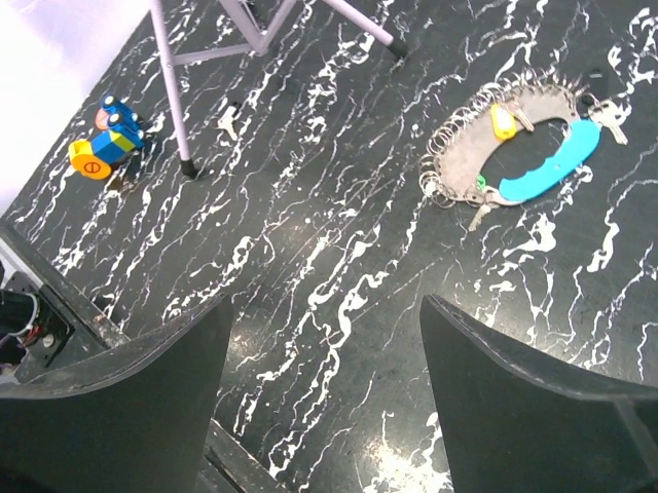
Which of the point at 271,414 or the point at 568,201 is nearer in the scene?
the point at 568,201

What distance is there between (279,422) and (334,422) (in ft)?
0.21

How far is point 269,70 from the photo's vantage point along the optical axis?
62.0 cm

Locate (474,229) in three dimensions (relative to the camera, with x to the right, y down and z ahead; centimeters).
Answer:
(15.2, -2.2, 42.2)

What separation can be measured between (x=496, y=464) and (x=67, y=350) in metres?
0.66

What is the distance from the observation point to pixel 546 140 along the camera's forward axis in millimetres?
426

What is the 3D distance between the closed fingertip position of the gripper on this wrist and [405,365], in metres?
0.28

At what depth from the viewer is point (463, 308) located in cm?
40.1

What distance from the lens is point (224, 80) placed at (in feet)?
2.14

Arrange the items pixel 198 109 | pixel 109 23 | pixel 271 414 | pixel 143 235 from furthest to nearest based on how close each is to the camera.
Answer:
pixel 109 23 → pixel 198 109 → pixel 143 235 → pixel 271 414

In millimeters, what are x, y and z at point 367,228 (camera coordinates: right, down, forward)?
(44, -26, 469)

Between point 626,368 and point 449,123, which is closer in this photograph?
point 626,368

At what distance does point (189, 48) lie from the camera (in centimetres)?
71.7

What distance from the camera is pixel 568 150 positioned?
410 mm

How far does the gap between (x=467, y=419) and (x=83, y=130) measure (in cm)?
86.5

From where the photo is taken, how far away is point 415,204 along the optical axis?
45.6cm

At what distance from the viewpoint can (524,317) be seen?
37.7cm

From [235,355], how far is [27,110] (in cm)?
67.8

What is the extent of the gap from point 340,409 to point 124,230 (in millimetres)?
434

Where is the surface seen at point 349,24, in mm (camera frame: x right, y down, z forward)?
(29, -335, 591)

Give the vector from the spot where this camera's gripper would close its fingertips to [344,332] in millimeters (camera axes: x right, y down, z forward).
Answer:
(18, 69, 289)

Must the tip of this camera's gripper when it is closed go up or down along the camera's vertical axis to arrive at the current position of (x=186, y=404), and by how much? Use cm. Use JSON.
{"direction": "down", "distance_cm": 2.0}

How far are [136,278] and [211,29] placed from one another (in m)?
0.46

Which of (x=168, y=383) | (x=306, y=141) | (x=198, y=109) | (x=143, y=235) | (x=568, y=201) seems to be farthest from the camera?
(x=198, y=109)

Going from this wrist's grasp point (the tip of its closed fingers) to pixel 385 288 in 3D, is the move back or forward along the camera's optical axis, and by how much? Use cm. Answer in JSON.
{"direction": "forward", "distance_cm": 28.8}

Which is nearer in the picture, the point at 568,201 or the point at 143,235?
the point at 568,201

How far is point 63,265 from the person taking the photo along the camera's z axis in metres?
0.65
